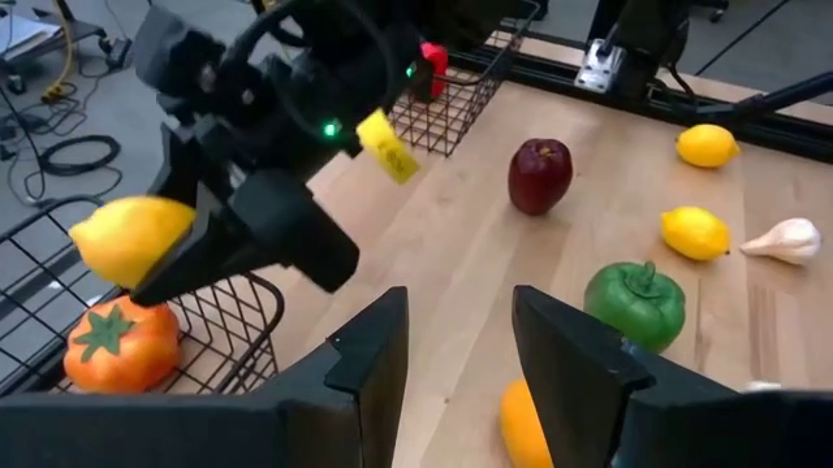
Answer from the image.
**Question:** You're trying to reach the lemon seen at (130,237). Move left or right? Answer in a sentence.
**Answer:** In this image, the lemon seen at (130,237) sits on the gripper's left.

**Question:** How far are the pincers' tips from the orange tomato seen at (115,346), in centimetres? Answer in a sentence.
**Answer:** The straight-line distance between the gripper tips and the orange tomato seen at (115,346) is 32.1cm.

**Question:** What's the remaining forward stroke to the lemon seen at (130,237), in centimetres? Answer in a sentence.
**Answer:** Moving straight along its axis, the tool tip reaches the level of the lemon seen at (130,237) after 10.4cm.

